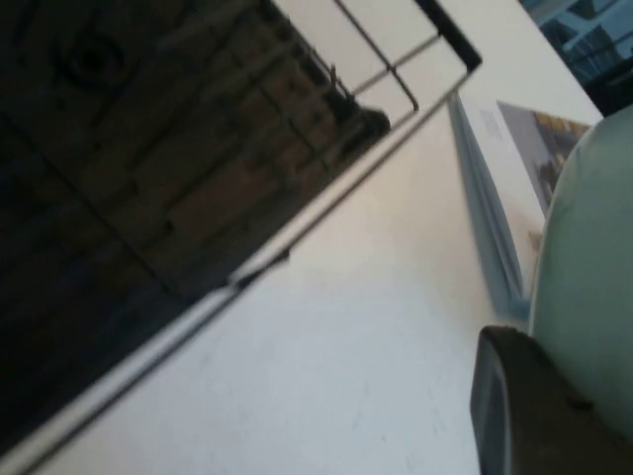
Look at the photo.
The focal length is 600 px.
distance camera the surface at <425, 344>
41.0 centimeters
distance camera the surface at <406, 215>
45.0 centimeters
distance camera the surface at <475, 179>
50.5 centimeters
distance camera the surface at <388, 367>
38.6 centimeters
distance camera the surface at <134, 434>
28.9 centimeters
distance camera the surface at <529, 210>
51.2 centimeters
Report the depth value at the surface at <455, 283>.
44.8 centimeters
dist the surface at <455, 283> to the surface at <425, 344>?
6.2 centimeters
